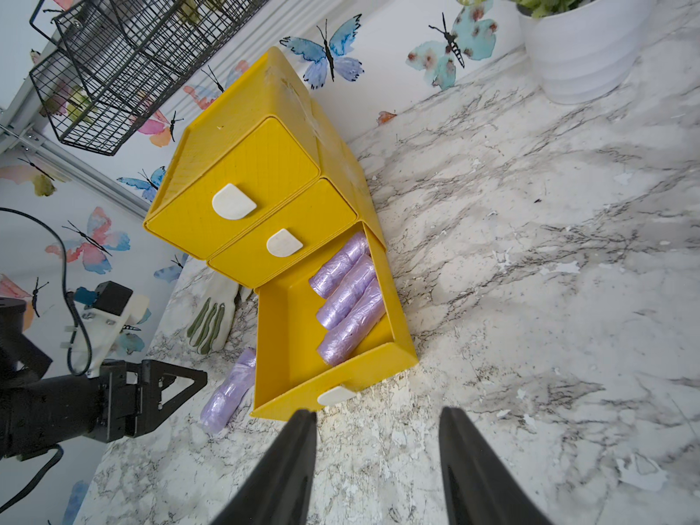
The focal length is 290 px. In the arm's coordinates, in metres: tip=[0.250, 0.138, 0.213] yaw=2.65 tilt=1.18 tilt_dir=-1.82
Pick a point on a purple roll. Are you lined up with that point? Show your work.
Purple roll: at (348, 334)
Where the gripper would land if lowered straight down: (502, 473)
Error right in the picture ≈ -0.131 m
Error up in the picture ≈ 0.126 m
Picture right, in the arm's axes = (cos(yaw), sin(yaw)) = (cos(2.65), sin(2.65)) = (-0.882, 0.472)
Picture up, in the arm's axes = (-sin(yaw), cos(yaw)) = (-0.472, -0.882)
Move = error right × picture right + error up × picture up = -0.131 × (-0.882, 0.472) + 0.126 × (-0.472, -0.882) = (0.056, -0.173) m
New position = tip + move = (0.250, 0.138) + (0.056, -0.173) = (0.306, -0.035) m
Length of the move = √(0.056² + (-0.173)²) = 0.182 m
Lined up (within 0.02 m)? 0.182 ≥ 0.02, so no
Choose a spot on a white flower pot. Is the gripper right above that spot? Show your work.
White flower pot: at (582, 44)
Where the gripper would land if lowered straight down: (502, 473)
Error right in the picture ≈ 0.183 m
Error up in the picture ≈ 0.337 m
Picture right, in the arm's axes = (cos(yaw), sin(yaw)) = (cos(2.65), sin(2.65)) = (-0.882, 0.472)
Picture up, in the arm's axes = (-sin(yaw), cos(yaw)) = (-0.472, -0.882)
Move = error right × picture right + error up × picture up = 0.183 × (-0.882, 0.472) + 0.337 × (-0.472, -0.882) = (-0.320, -0.211) m
New position = tip + move = (0.250, 0.138) + (-0.320, -0.211) = (-0.070, -0.073) m
Length of the move = √((-0.320)² + (-0.211)²) = 0.383 m
Lined up (within 0.02 m)? 0.383 ≥ 0.02, so no
